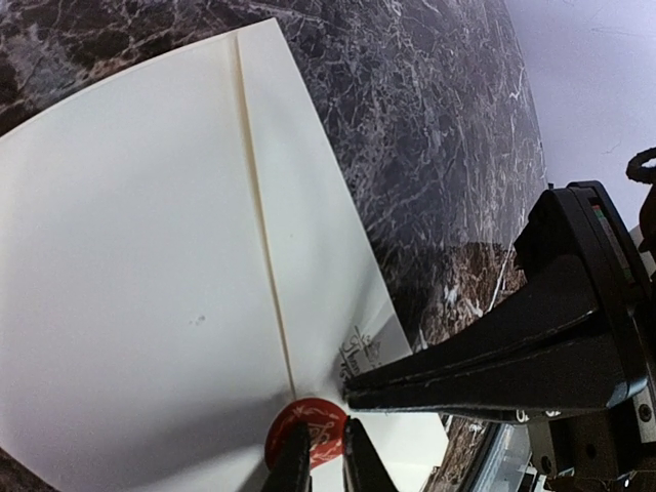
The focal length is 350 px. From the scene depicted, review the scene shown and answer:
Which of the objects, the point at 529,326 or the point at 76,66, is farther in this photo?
the point at 529,326

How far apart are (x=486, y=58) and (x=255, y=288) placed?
0.29 m

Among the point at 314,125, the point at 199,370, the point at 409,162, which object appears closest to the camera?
the point at 199,370

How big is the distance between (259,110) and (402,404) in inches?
3.41

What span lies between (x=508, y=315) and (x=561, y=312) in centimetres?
1.5

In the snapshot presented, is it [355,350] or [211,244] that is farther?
[355,350]

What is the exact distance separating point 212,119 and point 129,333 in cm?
4.9

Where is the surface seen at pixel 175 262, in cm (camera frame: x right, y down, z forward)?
(-3.0, 0.3, 6.8)

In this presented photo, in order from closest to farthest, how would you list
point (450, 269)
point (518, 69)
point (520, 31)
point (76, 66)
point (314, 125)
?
point (76, 66), point (314, 125), point (450, 269), point (518, 69), point (520, 31)

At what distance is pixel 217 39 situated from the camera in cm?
7.4

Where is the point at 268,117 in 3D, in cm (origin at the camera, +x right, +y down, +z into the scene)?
(-1.3, -3.3, 8.5)

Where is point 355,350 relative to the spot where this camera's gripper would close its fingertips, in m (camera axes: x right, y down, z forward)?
(0.009, -0.021, 0.018)

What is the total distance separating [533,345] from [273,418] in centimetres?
7.3

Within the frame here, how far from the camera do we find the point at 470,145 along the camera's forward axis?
19.9cm

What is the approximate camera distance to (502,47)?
1.022 feet

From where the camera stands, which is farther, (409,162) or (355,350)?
(409,162)

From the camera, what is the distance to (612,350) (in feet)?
0.23

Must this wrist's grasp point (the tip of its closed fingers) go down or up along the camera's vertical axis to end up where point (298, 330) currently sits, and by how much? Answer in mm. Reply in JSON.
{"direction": "up", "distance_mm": 32}

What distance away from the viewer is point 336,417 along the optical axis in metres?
0.10

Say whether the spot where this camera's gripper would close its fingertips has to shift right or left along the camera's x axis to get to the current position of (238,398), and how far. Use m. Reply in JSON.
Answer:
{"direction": "left", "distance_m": 0.022}

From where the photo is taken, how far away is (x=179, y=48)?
67 mm

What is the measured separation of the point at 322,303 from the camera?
99 millimetres

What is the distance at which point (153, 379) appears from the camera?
0.06 meters

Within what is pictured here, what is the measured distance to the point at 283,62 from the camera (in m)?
0.09

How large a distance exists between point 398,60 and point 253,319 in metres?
0.12

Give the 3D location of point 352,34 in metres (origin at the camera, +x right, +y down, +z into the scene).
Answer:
(0.012, -0.079, 0.114)

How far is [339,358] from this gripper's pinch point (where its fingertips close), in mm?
24
